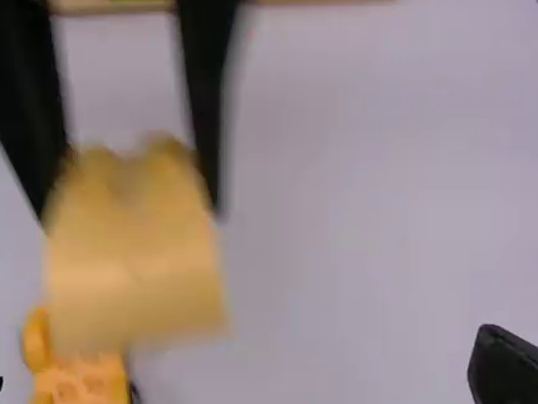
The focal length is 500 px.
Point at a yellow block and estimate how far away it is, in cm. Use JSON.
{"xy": [131, 273], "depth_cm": 9.1}
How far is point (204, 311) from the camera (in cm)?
9.1
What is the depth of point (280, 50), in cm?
45.1
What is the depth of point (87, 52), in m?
0.440
